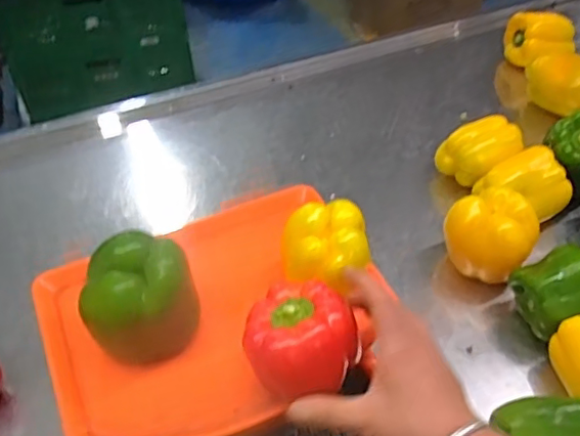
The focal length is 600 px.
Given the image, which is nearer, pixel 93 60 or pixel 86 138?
pixel 86 138

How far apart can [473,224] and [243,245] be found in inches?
9.96

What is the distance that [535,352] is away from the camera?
634 mm

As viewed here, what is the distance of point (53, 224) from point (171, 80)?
4.711 ft

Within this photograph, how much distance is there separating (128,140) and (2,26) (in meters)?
1.236

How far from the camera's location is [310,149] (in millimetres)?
878

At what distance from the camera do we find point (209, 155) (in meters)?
0.876

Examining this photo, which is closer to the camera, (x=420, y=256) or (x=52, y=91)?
(x=420, y=256)

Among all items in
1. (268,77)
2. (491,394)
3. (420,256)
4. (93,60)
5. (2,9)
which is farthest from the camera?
(93,60)

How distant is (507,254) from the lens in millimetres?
650

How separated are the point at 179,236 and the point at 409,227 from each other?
0.313 metres

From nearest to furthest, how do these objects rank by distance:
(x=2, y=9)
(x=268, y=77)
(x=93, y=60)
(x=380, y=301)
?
1. (x=380, y=301)
2. (x=268, y=77)
3. (x=2, y=9)
4. (x=93, y=60)

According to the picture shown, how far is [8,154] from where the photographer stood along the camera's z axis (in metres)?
0.892

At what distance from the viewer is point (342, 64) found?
40.59 inches

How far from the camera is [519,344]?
0.655m

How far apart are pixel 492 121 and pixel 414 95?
180 mm

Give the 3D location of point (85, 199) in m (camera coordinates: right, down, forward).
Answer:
(-0.270, -0.025, 0.806)

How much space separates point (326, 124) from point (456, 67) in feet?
0.841

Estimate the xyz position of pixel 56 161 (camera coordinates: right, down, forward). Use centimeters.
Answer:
(-33.0, -8.1, 86.6)

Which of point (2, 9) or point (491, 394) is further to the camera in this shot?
point (2, 9)

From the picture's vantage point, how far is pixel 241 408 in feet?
1.542

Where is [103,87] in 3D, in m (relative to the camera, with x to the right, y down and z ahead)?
(-0.636, -0.446, 2.079)

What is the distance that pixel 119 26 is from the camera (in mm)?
1937
